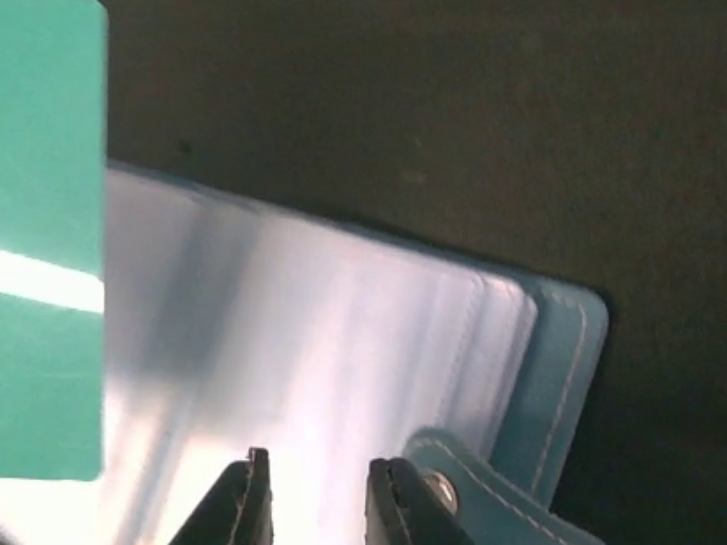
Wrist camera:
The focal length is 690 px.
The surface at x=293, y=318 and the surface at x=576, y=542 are 7 centimetres apart.
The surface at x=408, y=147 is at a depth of 16 centimetres.
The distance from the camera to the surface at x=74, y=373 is 12 centimetres.
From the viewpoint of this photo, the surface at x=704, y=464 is 12 centimetres away.
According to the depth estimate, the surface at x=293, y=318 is 15 centimetres from the camera.
